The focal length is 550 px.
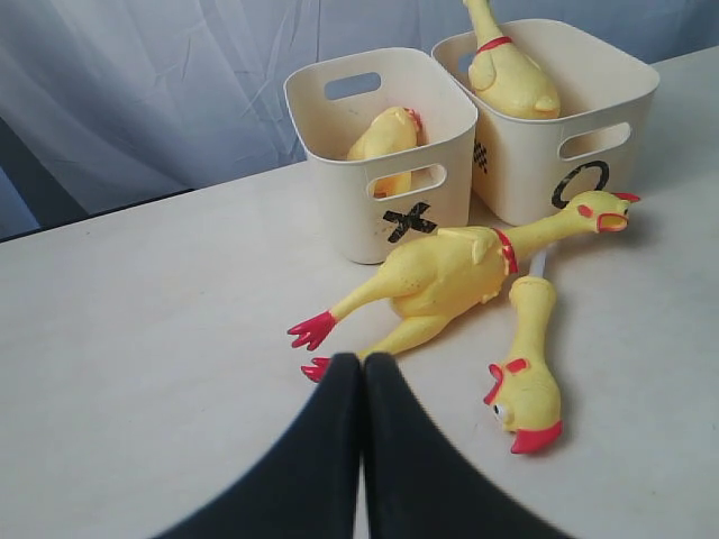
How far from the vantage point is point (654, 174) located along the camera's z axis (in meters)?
0.67

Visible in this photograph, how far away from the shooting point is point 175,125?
89.1 cm

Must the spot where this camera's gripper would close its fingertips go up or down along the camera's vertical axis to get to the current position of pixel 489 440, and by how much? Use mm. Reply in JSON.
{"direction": "down", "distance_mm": 124}

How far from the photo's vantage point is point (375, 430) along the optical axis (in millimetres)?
86

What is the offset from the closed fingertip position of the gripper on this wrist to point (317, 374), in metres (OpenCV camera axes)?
(-0.038, 0.083, 0.367)

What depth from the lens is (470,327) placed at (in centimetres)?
52.8

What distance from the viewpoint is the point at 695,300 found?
522mm

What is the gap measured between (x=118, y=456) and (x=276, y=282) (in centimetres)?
22.5

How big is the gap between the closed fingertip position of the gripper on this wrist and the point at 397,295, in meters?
0.37

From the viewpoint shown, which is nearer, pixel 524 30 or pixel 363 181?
pixel 363 181

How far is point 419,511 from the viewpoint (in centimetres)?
6.4

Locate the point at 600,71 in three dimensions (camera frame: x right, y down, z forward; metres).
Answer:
(0.281, -0.201, 0.647)

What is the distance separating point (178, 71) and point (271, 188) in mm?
243

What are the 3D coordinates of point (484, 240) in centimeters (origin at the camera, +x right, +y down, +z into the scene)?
(11.6, -0.3, 50.7)

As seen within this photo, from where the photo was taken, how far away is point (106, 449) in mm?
480

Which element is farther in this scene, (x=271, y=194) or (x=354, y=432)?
(x=271, y=194)

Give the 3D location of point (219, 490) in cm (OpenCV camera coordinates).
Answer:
(-10.9, 19.4, 43.9)

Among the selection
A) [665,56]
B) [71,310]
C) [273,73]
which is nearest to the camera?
[71,310]

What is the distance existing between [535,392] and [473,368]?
0.07 metres

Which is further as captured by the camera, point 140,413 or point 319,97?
point 319,97

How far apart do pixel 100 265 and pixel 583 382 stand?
1.798 feet

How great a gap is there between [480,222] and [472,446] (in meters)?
0.28

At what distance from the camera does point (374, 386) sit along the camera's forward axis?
9.9 cm

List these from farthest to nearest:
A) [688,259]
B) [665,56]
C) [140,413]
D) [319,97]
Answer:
[665,56] → [319,97] → [688,259] → [140,413]

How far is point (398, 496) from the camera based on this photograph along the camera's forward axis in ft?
0.22

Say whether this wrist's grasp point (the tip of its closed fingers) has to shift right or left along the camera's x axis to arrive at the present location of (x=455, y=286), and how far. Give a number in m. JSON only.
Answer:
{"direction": "right", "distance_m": 0.086}

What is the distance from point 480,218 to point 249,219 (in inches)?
11.29
